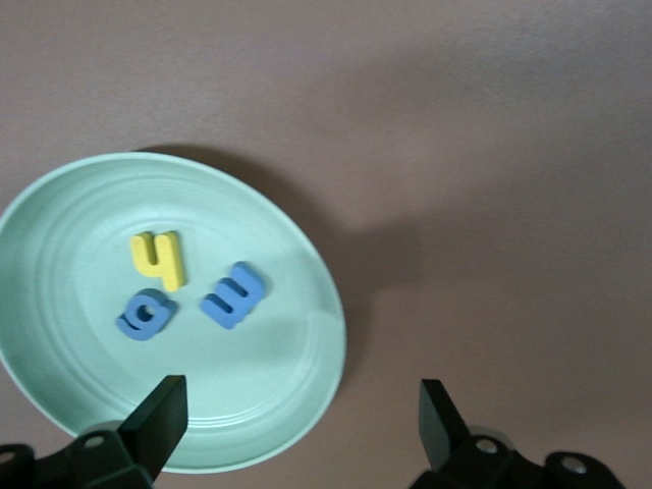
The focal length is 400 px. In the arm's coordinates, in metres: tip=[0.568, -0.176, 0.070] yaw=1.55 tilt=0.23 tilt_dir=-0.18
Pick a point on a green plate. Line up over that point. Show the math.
Green plate: pixel (263, 377)
Where the gripper would land: (315, 322)
Gap right in the picture ≈ -0.034 m
Gap up in the picture ≈ -0.044 m
Picture right, in the arm's axes = (cos(yaw), sin(yaw)) = (cos(1.55), sin(1.55)) = (0.021, 1.000)
Picture up, in the arm's axes = (-sin(yaw), cos(yaw)) = (-1.000, 0.021)
Move = gap right · picture right + gap up · picture up = -0.034 · (0.021, 1.000) + (-0.044) · (-1.000, 0.021) = (0.043, -0.035) m
Target = tip + move = (0.568, -0.176) + (0.043, -0.035) = (0.611, -0.211) m
Distance to move = √(0.043² + (-0.035)²) = 0.055 m
Lined up before moving (within 0.02 m)? 0.055 ≥ 0.02, so no
